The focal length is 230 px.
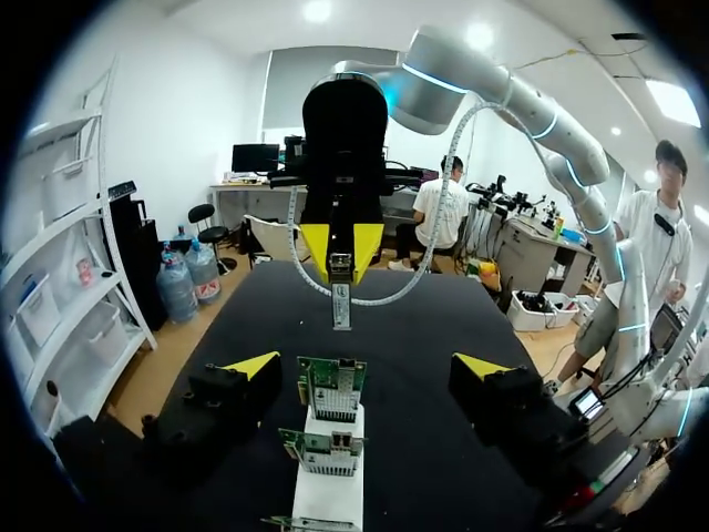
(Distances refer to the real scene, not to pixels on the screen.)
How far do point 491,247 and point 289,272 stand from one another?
206.6 cm

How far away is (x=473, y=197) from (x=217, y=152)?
3055 millimetres

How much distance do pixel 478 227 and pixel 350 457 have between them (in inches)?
104.88

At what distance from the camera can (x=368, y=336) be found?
0.439 meters

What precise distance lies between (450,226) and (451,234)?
2.79 inches

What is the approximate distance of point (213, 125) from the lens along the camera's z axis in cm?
183.8

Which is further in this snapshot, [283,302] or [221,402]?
[283,302]

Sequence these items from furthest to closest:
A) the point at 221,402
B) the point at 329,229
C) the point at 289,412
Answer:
the point at 289,412 → the point at 329,229 → the point at 221,402

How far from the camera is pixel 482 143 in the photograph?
2.404 m

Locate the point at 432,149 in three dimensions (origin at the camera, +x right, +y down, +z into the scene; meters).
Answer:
(0.843, -1.530, 2.556)

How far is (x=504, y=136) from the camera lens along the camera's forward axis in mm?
2295

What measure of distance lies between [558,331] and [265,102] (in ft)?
14.062

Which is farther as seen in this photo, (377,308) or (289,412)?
(377,308)

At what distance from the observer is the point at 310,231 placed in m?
0.167

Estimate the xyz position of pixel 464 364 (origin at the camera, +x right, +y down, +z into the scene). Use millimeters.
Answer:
(46, 43, 94)

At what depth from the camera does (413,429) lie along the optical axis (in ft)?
0.892

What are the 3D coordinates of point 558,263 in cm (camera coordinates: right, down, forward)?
(189.1, -7.7, 169.9)

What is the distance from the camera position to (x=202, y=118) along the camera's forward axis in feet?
5.269

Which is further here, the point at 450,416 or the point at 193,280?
the point at 193,280

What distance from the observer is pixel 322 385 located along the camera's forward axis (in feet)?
0.701

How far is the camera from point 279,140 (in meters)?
2.595

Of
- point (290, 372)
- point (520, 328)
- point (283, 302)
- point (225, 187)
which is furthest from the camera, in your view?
point (225, 187)

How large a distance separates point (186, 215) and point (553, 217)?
414.2 centimetres
